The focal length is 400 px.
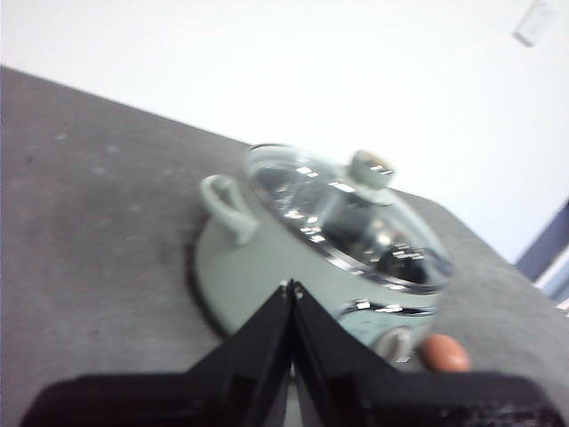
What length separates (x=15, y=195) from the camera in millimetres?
407

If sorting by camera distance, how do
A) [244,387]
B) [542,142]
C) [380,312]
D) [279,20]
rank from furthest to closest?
[542,142] > [279,20] > [380,312] > [244,387]

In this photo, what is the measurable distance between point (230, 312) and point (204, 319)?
1.83 inches

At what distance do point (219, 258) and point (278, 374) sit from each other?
270 millimetres

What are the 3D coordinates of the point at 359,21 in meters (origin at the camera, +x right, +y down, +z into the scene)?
(0.139, -0.389, 0.820)

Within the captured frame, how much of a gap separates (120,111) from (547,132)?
4.081 feet

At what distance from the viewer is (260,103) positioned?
2.767 ft

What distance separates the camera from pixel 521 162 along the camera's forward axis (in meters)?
1.322

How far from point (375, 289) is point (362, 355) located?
9.27 inches

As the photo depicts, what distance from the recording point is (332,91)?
35.10 inches

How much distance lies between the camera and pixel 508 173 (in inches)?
52.47

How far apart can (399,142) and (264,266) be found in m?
0.830

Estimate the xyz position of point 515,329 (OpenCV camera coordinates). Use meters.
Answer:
(0.390, 0.201, 0.706)

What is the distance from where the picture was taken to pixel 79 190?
0.463 metres

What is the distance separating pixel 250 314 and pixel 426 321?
0.511 ft

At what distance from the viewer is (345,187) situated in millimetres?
379

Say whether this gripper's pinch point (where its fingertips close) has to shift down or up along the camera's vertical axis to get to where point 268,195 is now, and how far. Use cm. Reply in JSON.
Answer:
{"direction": "up", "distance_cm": 4.2}

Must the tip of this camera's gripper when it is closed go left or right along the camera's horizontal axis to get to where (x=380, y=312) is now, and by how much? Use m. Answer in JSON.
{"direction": "right", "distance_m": 0.071}

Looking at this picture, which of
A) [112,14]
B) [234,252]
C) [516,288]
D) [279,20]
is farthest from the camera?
[516,288]

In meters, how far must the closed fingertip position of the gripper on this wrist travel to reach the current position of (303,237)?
0.178

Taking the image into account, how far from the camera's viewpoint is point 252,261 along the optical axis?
0.336 meters

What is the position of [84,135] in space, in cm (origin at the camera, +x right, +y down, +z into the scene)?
(-29.3, -11.1, 57.8)

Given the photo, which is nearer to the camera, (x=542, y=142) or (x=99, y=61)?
(x=99, y=61)

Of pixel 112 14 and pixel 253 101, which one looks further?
pixel 253 101

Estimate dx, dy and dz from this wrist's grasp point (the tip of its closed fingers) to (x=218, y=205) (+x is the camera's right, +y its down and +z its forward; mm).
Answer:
(-59, -33, 193)

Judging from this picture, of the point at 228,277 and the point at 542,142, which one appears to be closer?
the point at 228,277

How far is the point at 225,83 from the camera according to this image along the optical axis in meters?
0.787
